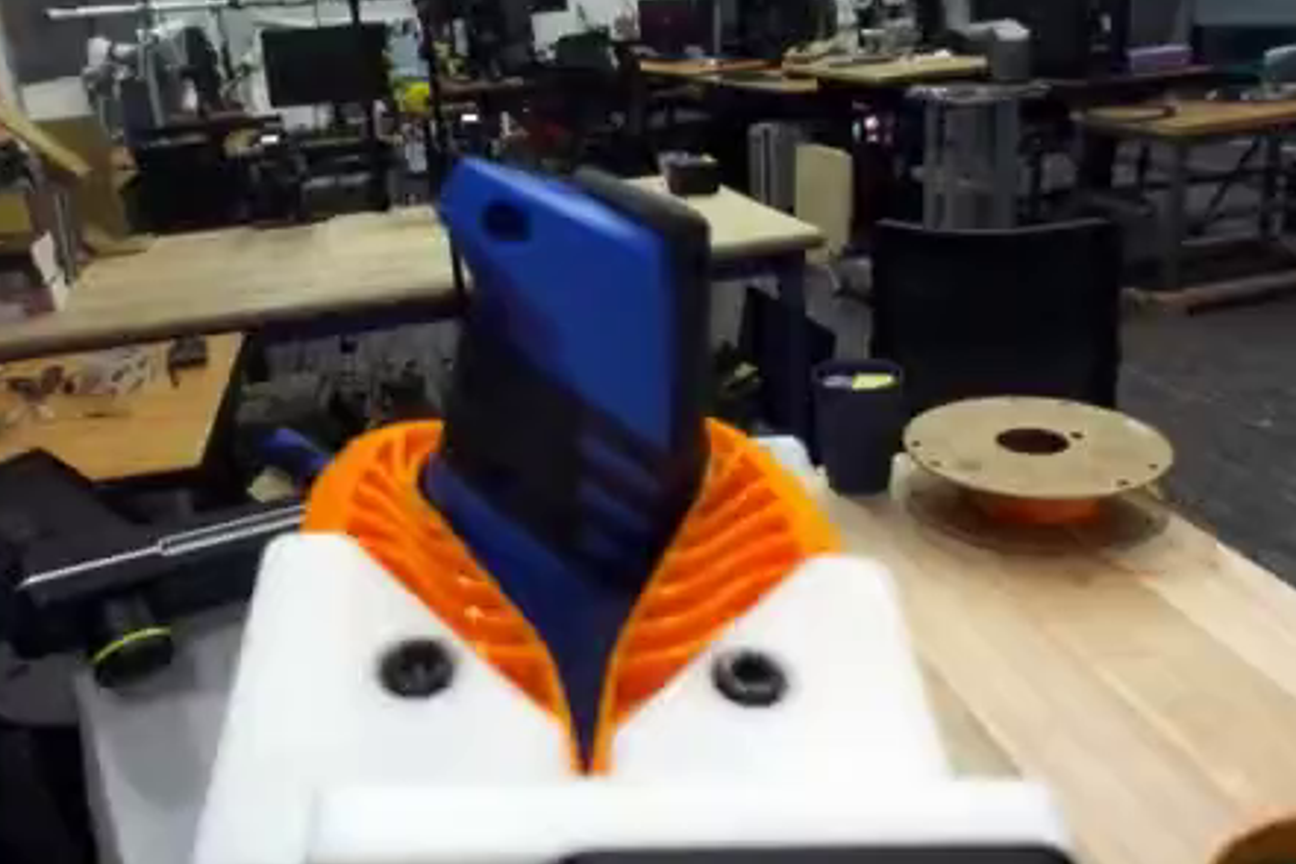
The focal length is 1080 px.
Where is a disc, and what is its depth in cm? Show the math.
Location: (1012, 448)
Opposite edges: (906, 449), (1171, 449)
Size in pixels = 1171 - 906 = 265 px
Physical size ≈ 22.1 cm
Depth = focal length * physical size / size in pixels = 1080 * 22.1 / 265 = 90.1 cm
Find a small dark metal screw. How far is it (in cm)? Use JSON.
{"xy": [418, 662], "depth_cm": 14.7}
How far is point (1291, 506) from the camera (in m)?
2.592
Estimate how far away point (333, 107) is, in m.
4.485
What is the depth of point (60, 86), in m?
4.033
